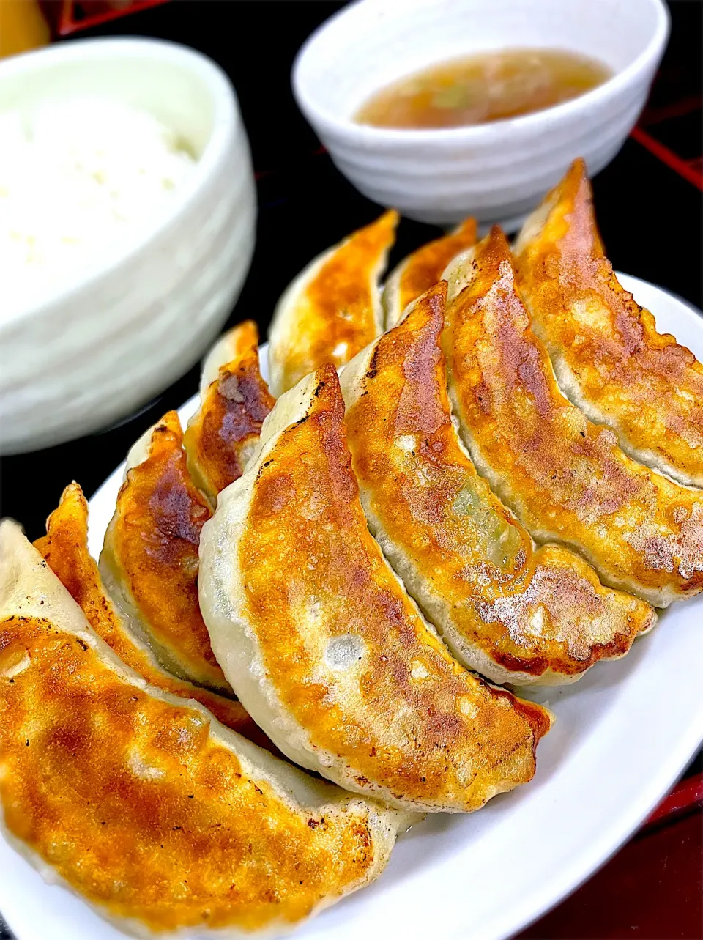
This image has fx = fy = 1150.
> I'd like to know the width of the pan-fried gyoza dumpling near (343,631).
A) 2 cm B) 4 cm
B
> Report the point-to-point distance between the clear brown broth near (484,89) and the pan-fried gyoza dumpling near (343,631).
A) 5 cm B) 51 cm C) 11 cm D) 23 cm
D
> How long is the clear brown broth physically?
A) 18 cm B) 2 cm C) 9 cm D) 4 cm
C
